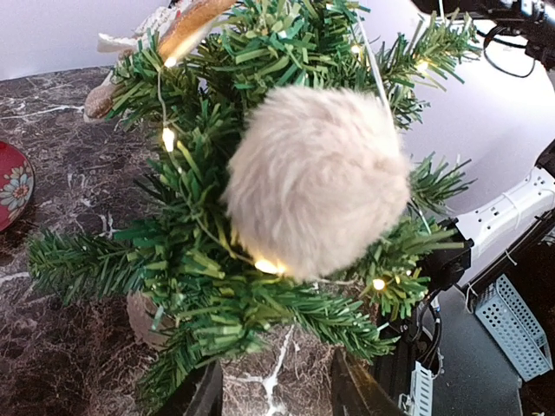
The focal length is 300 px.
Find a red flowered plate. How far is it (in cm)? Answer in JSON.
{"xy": [16, 169], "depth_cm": 23.9}
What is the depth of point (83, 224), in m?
0.263
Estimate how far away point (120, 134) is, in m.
0.395
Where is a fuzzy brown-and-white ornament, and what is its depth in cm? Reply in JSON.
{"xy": [318, 185], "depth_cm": 5.9}
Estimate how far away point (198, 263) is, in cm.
8.0
